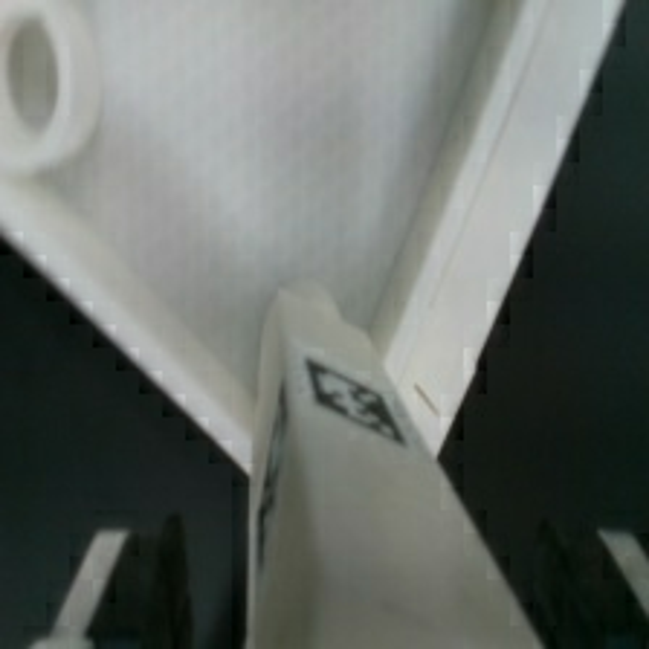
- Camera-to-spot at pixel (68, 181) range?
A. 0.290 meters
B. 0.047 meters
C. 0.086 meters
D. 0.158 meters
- D
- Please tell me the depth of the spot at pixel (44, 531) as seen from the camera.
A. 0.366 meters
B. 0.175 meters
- B
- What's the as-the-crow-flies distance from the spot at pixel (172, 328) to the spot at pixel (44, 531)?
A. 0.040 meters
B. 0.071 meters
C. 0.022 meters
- B
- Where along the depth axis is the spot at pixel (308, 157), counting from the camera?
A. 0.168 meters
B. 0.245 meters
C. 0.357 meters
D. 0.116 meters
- A
